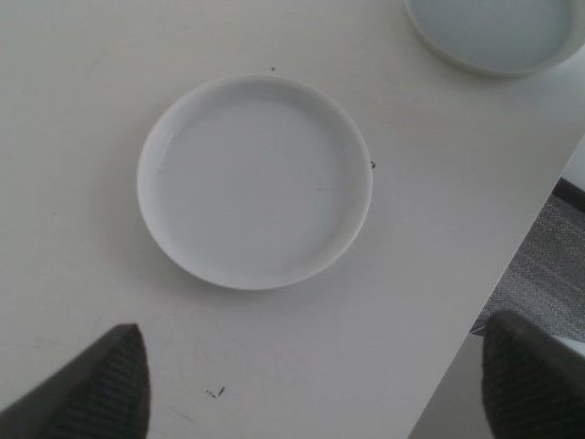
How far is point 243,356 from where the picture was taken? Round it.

39 cm.

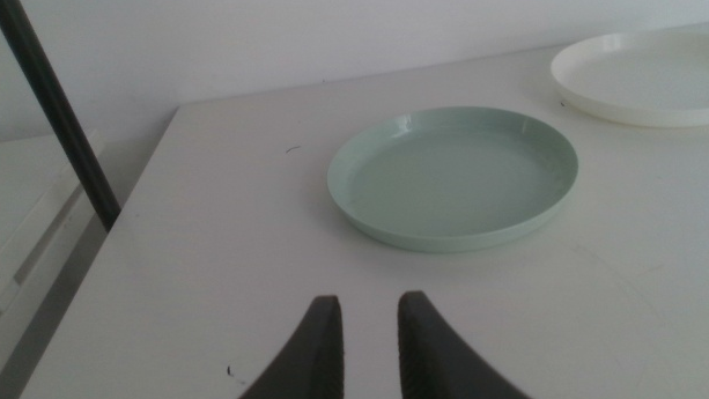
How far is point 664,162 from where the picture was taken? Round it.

40 cm.

